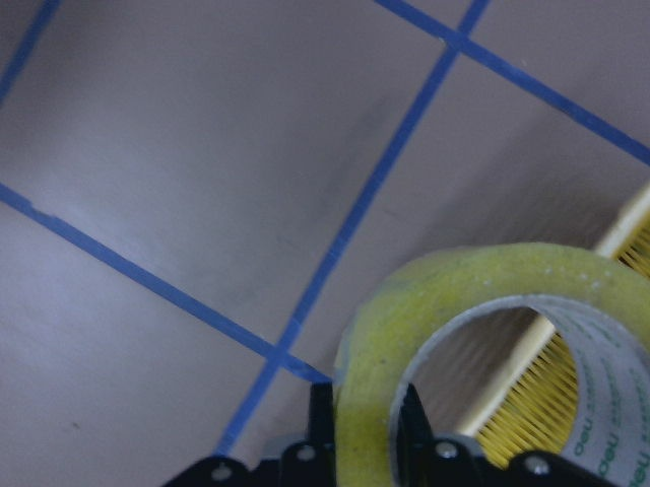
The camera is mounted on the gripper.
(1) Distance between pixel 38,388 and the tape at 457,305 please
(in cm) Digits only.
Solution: 30.5
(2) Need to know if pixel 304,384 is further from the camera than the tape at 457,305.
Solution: Yes.
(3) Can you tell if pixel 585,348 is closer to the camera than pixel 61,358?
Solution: Yes.
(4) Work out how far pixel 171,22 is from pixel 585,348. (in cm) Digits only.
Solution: 30.4
